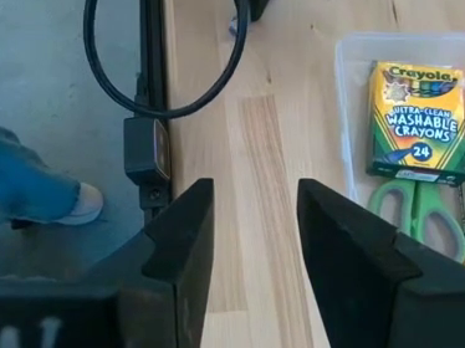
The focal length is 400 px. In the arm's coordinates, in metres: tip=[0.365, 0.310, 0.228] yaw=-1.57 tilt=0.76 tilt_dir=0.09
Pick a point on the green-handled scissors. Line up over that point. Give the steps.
Green-handled scissors: at (422, 213)
Spot straight below the gripper: (260, 259)
Offset right in the picture ≈ 0.132 m
Offset up in the picture ≈ 0.034 m
Picture right, in the arm's axes = (cos(yaw), sin(yaw)) = (cos(-1.57), sin(-1.57)) = (0.001, -1.000)
Picture up, in the arm's axes = (-sin(yaw), cos(yaw)) = (1.000, 0.001)
Move = offset right · picture right + offset up · picture up = 0.132 · (0.001, -1.000) + 0.034 · (1.000, 0.001) = (0.034, -0.132) m
Target = tip + move = (0.365, 0.310) + (0.034, -0.132) = (0.399, 0.178) m
Distance to move = √(0.034² + (-0.132)²) = 0.136 m
Lined up already (within 0.02 m)? 0.136 ≥ 0.02, so no
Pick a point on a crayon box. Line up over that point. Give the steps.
Crayon box: at (419, 117)
Spot straight below the gripper: (260, 259)
Offset right in the picture ≈ 0.133 m
Offset up in the picture ≈ 0.107 m
Picture right, in the arm's axes = (cos(yaw), sin(yaw)) = (cos(-1.57), sin(-1.57)) = (0.001, -1.000)
Picture up, in the arm's axes = (-sin(yaw), cos(yaw)) = (1.000, 0.001)
Move = offset right · picture right + offset up · picture up = 0.133 · (0.001, -1.000) + 0.107 · (1.000, 0.001) = (0.107, -0.133) m
Target = tip + move = (0.365, 0.310) + (0.107, -0.133) = (0.472, 0.177) m
Distance to move = √(0.107² + (-0.133)²) = 0.171 m
Lined up already (within 0.02 m)? 0.171 ≥ 0.02, so no
